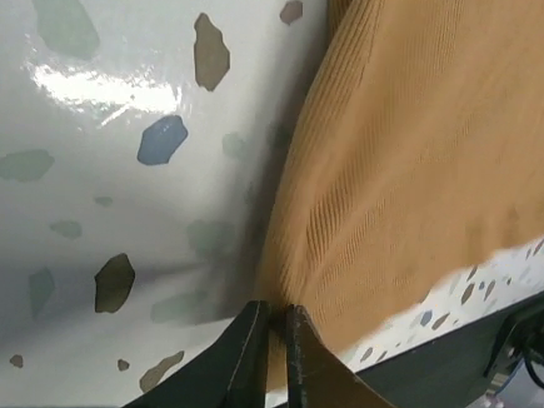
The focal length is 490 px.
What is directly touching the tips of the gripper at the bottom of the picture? the edge of the fabric
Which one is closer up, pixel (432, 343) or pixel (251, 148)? pixel (251, 148)
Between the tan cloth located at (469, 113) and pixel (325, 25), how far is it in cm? 9.8
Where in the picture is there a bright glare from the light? at the upper left
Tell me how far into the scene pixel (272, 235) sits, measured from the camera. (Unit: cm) 15.8
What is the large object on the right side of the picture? a ribbed tan cloth
